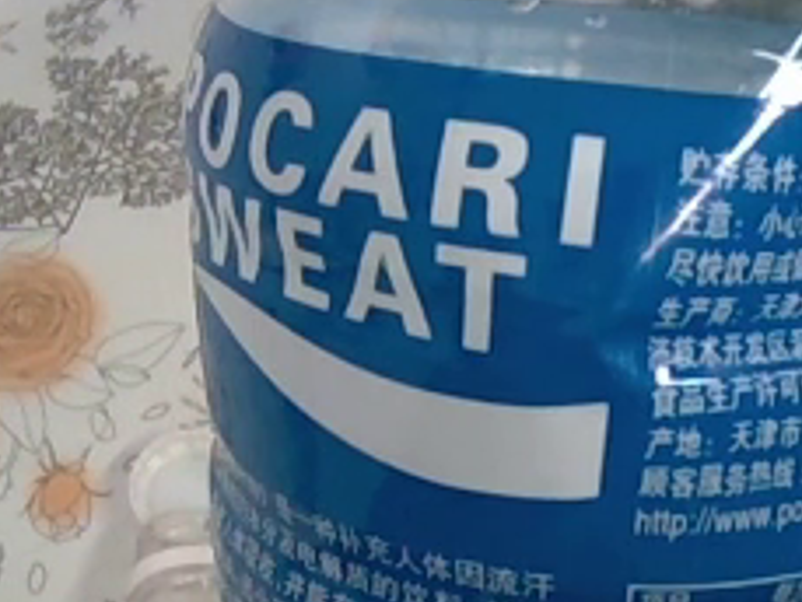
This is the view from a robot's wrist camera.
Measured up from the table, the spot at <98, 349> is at 0.0 centimetres.
